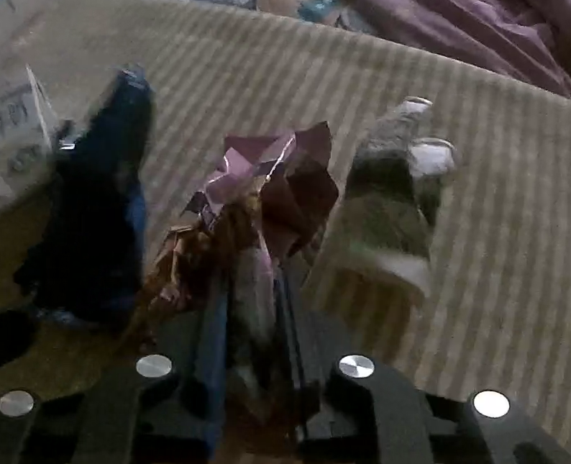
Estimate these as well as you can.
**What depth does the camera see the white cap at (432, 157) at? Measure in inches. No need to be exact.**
6 inches

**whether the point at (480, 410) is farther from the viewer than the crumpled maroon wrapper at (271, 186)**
No

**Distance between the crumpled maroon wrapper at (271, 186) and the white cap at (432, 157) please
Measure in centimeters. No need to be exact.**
7 centimeters

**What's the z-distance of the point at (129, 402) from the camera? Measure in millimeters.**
70 millimeters

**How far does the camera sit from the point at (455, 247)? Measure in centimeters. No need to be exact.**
18 centimeters

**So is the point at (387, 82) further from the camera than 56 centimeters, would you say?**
No

